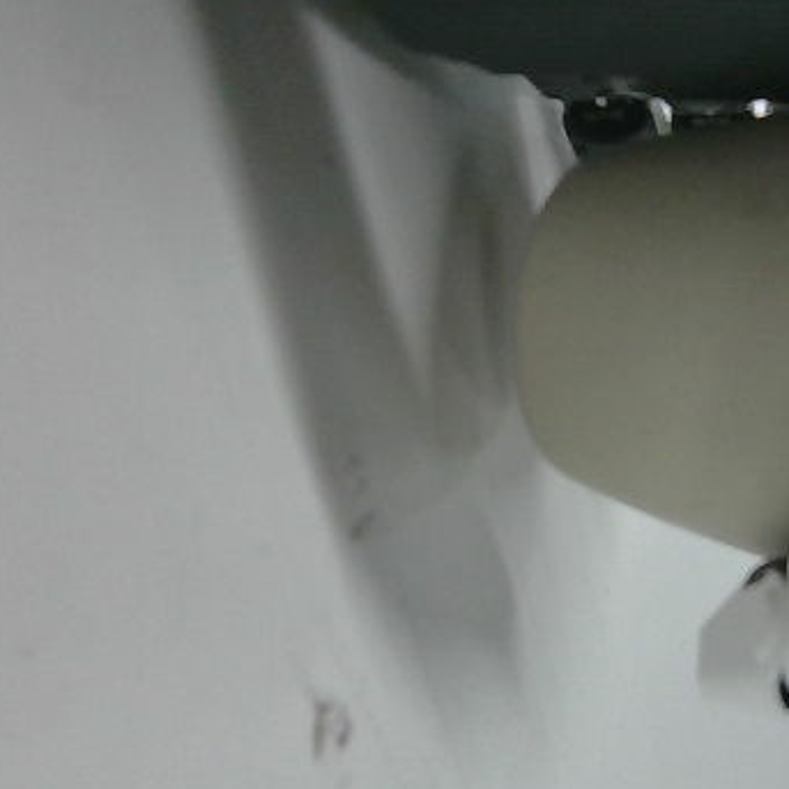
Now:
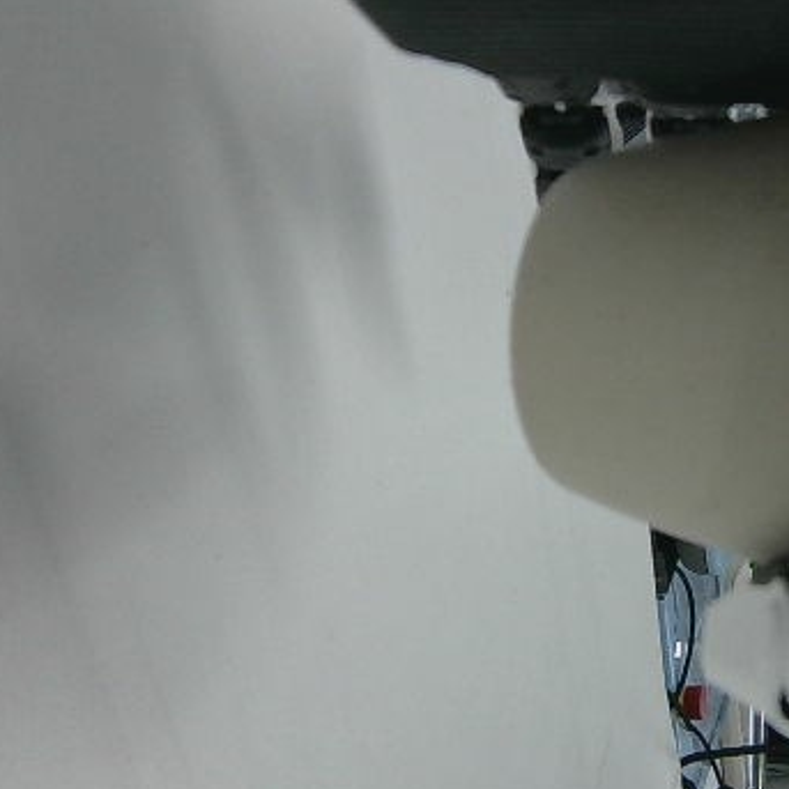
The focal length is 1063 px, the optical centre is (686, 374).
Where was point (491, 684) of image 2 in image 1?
out of view
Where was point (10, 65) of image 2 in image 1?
[538, 477]
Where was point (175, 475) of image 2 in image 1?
out of view
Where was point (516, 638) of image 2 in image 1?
out of view
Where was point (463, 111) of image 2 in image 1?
hidden
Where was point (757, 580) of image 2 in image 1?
on the gripper
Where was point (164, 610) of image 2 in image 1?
out of view
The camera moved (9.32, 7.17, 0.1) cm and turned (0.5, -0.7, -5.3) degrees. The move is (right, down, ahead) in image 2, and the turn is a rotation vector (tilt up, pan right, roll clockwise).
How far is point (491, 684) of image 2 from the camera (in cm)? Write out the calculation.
Same point in image 1: out of view, so can't triangulate
Depth ≈ 38.9 cm
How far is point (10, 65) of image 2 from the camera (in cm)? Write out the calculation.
Same point in image 1: (538, 477)
Lens distortion: small
Corrected for the turn = (538, 477) rotated by (-0.5, 0.7, 5.3) degrees = (542, 473)
Shift in x = 542 - 10 = 532 px
Pixels from centre = 542 - 686 = -144 px
Depth = (focal length * move right - pixels from centre * move ahead) / shift = (1063 * 9.32 - (-144) * 0.1) / 532 = (9907.16 - (-14.4)) / 532 = 9921.56 / 532 = 18.6 cm
